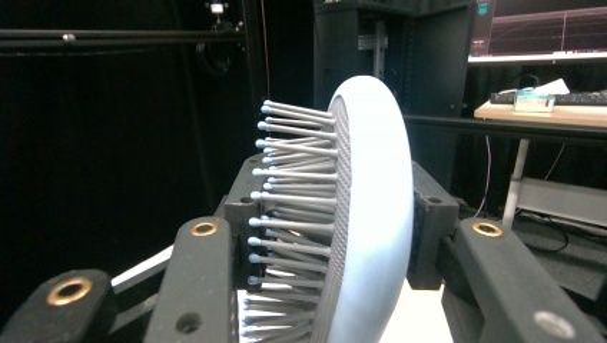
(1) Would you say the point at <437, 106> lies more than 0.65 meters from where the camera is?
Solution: yes
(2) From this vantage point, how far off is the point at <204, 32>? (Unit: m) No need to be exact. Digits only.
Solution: 1.2
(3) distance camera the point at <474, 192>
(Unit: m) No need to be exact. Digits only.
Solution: 1.5
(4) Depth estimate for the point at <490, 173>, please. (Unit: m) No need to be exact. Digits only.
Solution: 1.4
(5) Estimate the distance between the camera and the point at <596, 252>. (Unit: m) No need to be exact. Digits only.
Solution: 1.5
